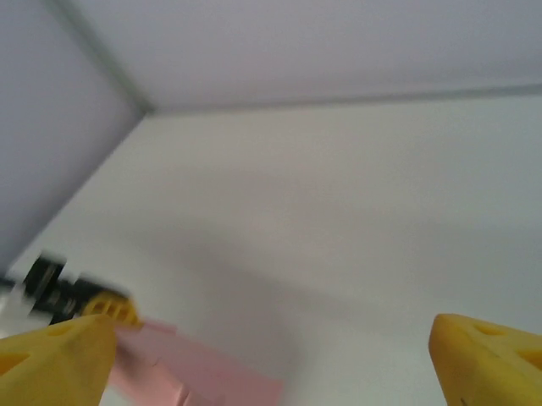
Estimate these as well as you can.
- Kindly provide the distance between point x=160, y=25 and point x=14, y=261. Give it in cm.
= 56.9
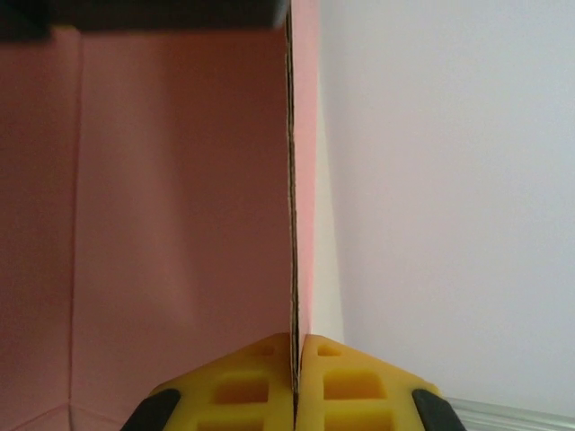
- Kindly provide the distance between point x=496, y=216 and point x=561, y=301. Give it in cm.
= 16.7
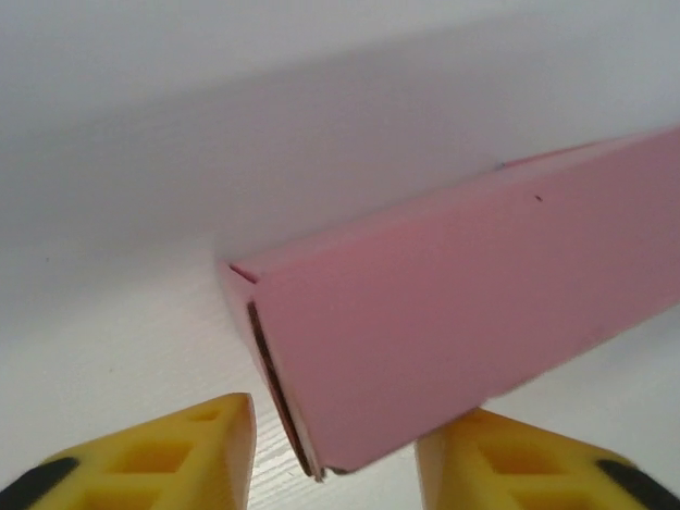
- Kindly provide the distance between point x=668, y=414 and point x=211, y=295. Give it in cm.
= 27.8
